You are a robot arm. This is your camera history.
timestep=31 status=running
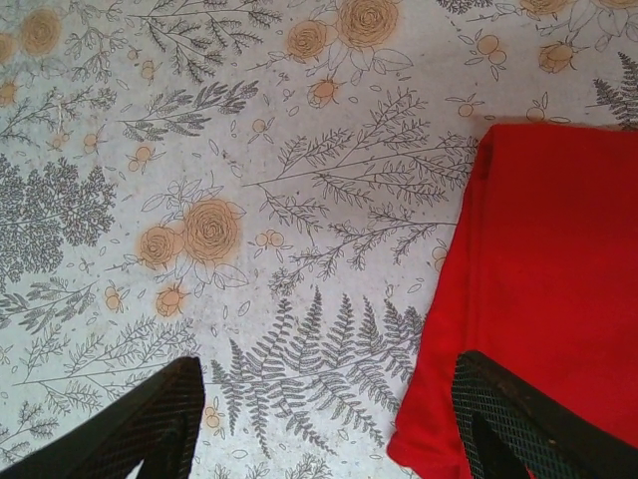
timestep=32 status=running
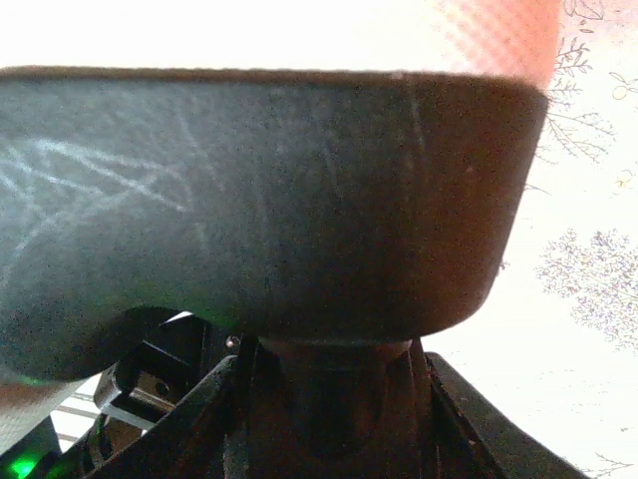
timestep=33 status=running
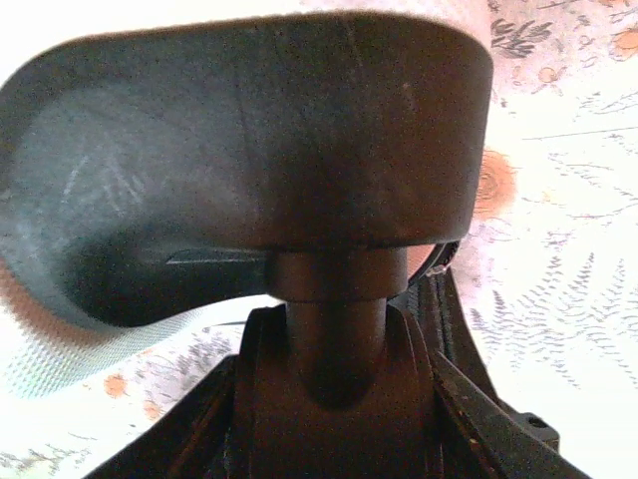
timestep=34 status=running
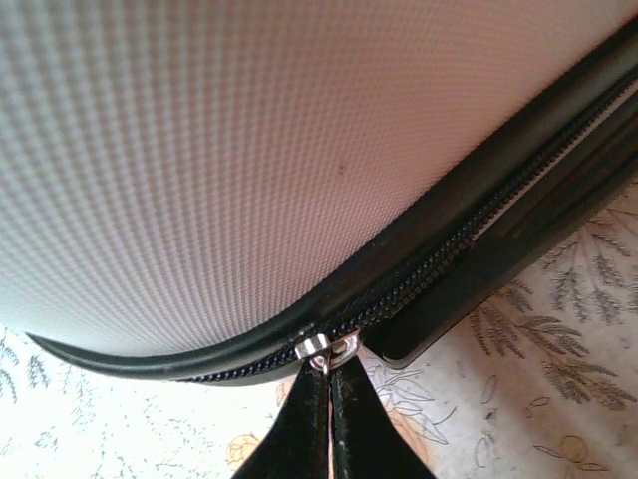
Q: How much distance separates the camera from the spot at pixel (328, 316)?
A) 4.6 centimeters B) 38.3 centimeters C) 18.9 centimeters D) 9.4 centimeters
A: D
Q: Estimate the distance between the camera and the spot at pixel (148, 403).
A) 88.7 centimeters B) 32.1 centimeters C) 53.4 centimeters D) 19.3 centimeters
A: D
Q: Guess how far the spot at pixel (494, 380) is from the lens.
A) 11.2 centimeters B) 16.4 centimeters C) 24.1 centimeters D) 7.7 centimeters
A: B
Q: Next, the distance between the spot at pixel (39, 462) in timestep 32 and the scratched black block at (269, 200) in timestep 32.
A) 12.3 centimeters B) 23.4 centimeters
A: B
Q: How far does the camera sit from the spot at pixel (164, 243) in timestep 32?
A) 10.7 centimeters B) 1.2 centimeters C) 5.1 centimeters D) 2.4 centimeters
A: C
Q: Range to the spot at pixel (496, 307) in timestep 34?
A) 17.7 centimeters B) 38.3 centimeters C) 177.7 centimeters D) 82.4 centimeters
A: A
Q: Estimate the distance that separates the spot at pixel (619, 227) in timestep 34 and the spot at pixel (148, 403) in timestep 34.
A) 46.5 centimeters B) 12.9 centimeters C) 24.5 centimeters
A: C
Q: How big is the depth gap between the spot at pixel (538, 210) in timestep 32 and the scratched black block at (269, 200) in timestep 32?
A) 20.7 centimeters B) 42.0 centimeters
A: A
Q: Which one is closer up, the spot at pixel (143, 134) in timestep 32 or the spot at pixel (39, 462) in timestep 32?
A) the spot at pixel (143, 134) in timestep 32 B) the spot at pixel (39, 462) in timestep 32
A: A
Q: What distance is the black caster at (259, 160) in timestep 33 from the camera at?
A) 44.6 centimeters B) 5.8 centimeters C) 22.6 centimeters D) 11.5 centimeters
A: B
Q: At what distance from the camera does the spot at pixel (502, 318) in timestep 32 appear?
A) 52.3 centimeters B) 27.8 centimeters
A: B
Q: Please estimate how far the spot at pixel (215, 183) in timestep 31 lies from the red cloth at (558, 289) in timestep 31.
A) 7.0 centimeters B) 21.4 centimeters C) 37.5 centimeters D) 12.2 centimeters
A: B
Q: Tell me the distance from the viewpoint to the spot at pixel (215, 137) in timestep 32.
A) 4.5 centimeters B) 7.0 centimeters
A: A
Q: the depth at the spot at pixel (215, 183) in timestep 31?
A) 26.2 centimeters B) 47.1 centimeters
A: A
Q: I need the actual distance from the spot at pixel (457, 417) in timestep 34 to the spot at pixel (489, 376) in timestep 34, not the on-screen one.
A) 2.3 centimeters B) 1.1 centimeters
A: A
